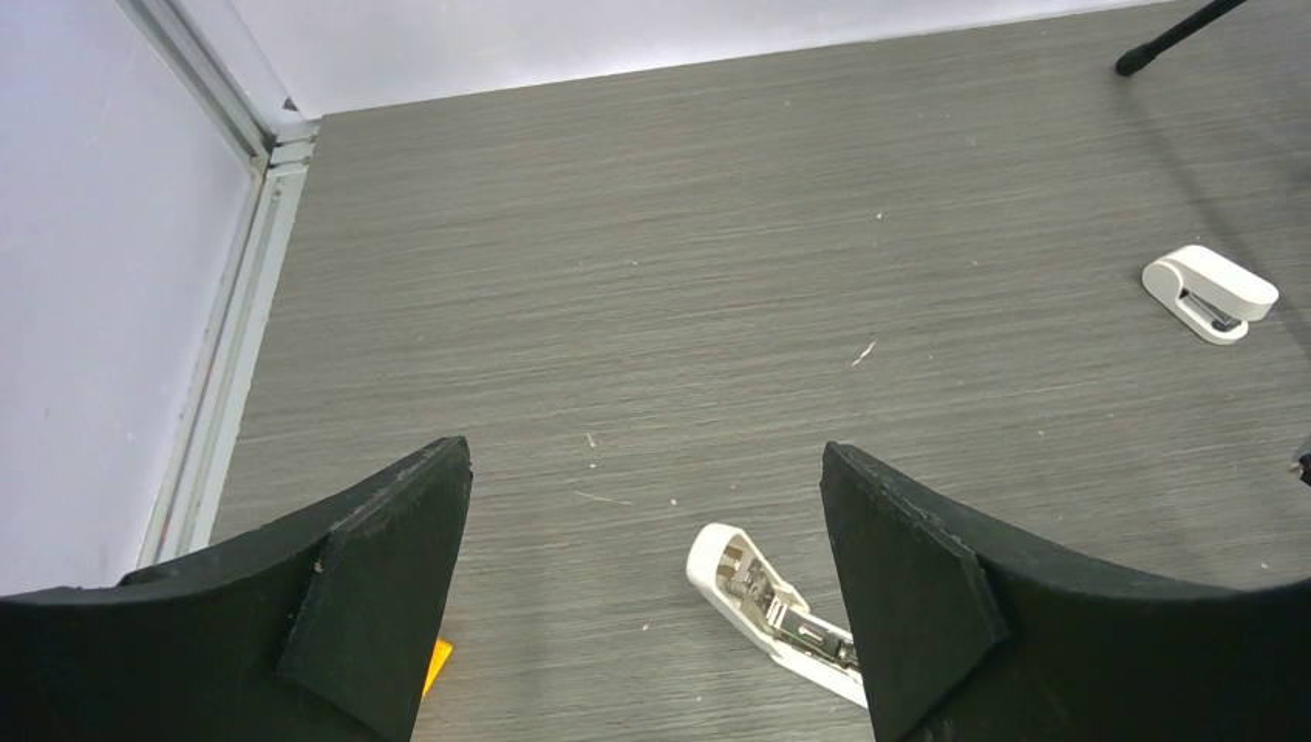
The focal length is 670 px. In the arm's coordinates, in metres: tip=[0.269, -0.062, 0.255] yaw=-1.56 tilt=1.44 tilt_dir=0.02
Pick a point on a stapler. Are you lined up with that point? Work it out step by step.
Stapler: at (1208, 289)
Where the gripper would land, going straight down: (689, 653)
Gap right in the picture ~ 0.326 m
Gap up in the picture ~ 0.196 m
Picture right, in the arm's axes = (cos(yaw), sin(yaw)) = (cos(-1.56), sin(-1.56)) = (0.011, -1.000)
Picture up, in the arm's axes = (-sin(yaw), cos(yaw)) = (1.000, 0.011)
Move = gap right * picture right + gap up * picture up = 0.326 * (0.011, -1.000) + 0.196 * (1.000, 0.011) = (0.200, -0.324) m
Goal = tip + move = (0.269, -0.062) + (0.200, -0.324) = (0.469, -0.386) m
Length of the move = sqrt(0.200**2 + (-0.324)**2) = 0.381 m
Lined up (within 0.02 m)? 0.381 >= 0.02, so no
